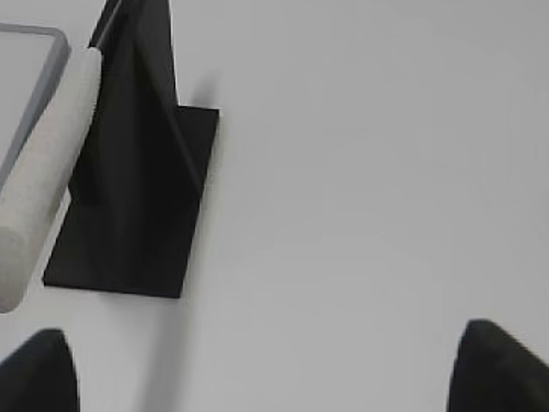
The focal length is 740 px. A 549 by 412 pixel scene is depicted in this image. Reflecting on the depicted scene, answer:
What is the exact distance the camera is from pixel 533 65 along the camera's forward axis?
57.7 cm

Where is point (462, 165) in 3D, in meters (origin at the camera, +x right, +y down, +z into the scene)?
(0.127, -0.027, 0.502)

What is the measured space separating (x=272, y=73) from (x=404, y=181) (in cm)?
13.7

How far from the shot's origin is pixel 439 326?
418mm

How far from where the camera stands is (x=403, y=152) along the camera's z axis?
509mm

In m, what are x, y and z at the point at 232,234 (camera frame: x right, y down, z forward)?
(-0.026, 0.017, 0.456)

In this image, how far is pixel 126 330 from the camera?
40.8 centimetres

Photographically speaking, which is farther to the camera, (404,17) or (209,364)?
(404,17)

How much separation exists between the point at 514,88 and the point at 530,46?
56mm

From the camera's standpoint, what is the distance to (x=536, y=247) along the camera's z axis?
0.459 metres

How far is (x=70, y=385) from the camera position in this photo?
11.4 centimetres

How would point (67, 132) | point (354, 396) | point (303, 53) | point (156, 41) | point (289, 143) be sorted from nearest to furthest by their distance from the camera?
point (67, 132) → point (354, 396) → point (156, 41) → point (289, 143) → point (303, 53)

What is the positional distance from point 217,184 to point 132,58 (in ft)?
0.407

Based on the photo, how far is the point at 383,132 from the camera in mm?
522

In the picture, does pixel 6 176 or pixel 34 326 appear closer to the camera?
pixel 34 326

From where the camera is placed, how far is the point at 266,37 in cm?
58.7

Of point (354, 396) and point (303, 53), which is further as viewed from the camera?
point (303, 53)

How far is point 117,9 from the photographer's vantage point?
0.387 m

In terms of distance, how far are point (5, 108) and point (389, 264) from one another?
0.279m

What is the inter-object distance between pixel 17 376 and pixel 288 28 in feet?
1.720

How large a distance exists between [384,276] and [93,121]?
0.196 m

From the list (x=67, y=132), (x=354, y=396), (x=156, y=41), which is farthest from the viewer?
(x=156, y=41)

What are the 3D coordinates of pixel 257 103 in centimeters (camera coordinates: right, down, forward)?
(-1.2, -7.3, 53.5)
